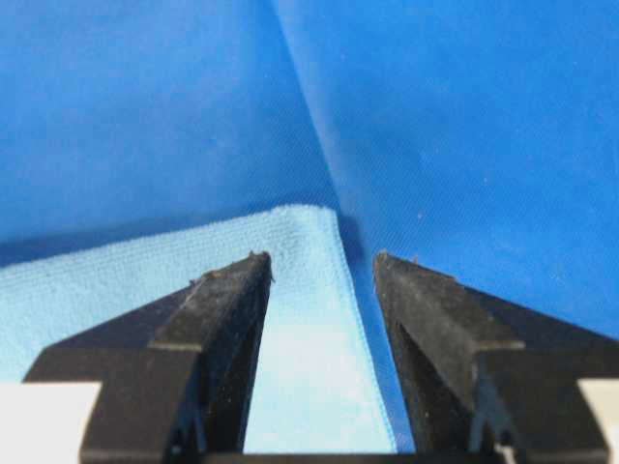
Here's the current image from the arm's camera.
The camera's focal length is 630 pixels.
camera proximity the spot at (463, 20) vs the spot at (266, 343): spot at (266, 343)
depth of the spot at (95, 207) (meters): 0.25
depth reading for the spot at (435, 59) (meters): 0.27
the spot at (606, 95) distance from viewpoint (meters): 0.28
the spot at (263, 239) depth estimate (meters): 0.25
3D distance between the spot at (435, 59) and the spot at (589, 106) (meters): 0.07
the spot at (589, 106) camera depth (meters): 0.27
